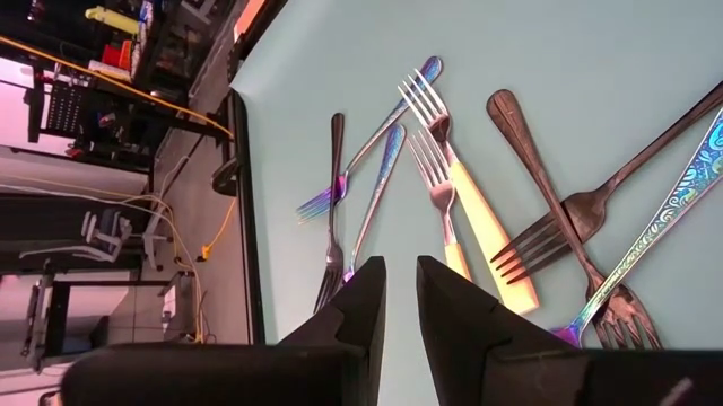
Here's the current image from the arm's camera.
In camera coordinates, point 49,205 has a depth of 3.26 metres.
The camera is separated from point 173,148 by 3.97 metres.
In camera coordinates, point 504,70 has a depth of 0.25 metres.
The estimated depth of point 289,277 from the camera is 0.42 metres.
The actual distance between point 49,205 and point 149,301 is close to 1.31 metres.
